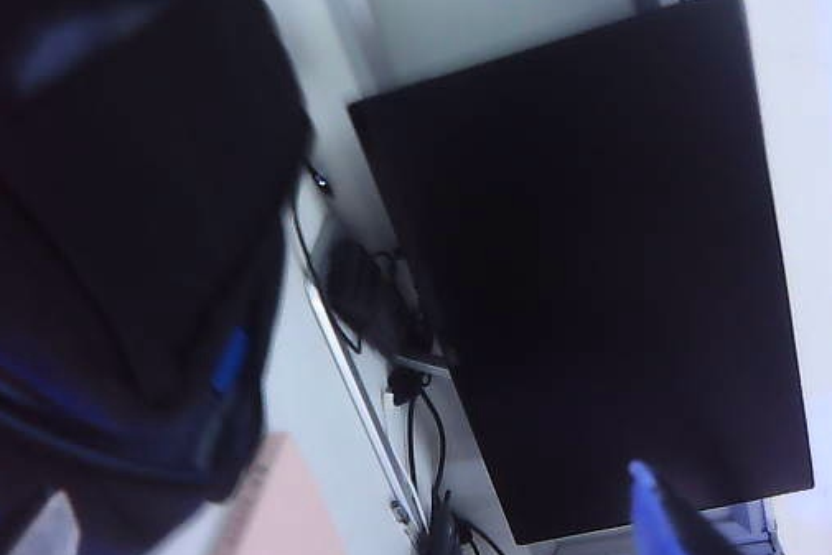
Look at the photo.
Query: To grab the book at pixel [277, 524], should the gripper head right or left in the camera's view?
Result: Left
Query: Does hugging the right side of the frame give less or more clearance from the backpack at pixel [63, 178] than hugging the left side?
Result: More
